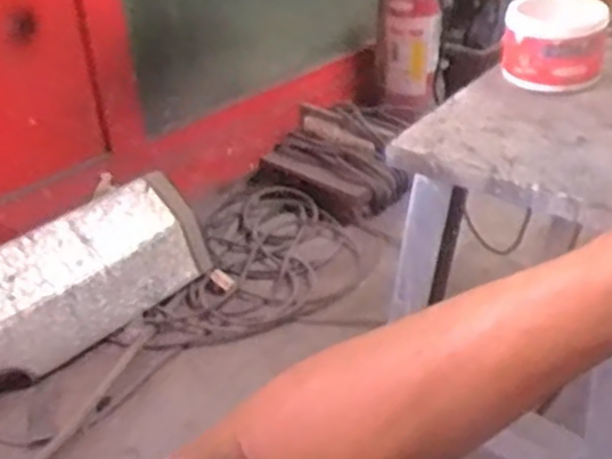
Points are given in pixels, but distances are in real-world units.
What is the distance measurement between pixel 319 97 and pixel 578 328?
5.605ft

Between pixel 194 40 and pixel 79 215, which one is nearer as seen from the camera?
pixel 79 215

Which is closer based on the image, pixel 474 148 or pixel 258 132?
pixel 474 148

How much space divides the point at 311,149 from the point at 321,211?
14.8cm

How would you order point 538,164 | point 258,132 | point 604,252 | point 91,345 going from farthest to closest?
point 258,132
point 91,345
point 538,164
point 604,252

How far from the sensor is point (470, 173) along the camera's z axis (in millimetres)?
762

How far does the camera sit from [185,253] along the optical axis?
1.579 m

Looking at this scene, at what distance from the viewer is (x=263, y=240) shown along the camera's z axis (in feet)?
5.665

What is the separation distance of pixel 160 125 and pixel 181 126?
0.183 feet

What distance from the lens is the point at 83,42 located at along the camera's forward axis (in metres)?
1.570

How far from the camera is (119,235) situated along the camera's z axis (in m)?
1.503

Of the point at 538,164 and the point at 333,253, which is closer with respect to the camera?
the point at 538,164

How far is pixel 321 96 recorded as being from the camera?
1.999m

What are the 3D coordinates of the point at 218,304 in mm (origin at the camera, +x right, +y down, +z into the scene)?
(-169, 144, 1556)

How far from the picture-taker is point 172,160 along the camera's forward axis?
69.41 inches

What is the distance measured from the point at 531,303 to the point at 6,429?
4.160 feet

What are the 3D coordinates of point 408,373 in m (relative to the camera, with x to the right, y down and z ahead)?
(0.046, 0.065, 0.373)

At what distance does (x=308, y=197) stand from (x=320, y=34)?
450 millimetres

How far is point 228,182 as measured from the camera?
6.177 feet

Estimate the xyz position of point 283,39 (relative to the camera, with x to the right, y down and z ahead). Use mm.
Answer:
(-55, -457, 1934)

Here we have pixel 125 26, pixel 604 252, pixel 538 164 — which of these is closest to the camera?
pixel 604 252

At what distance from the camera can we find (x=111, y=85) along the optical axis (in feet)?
5.357

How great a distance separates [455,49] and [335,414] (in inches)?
71.48
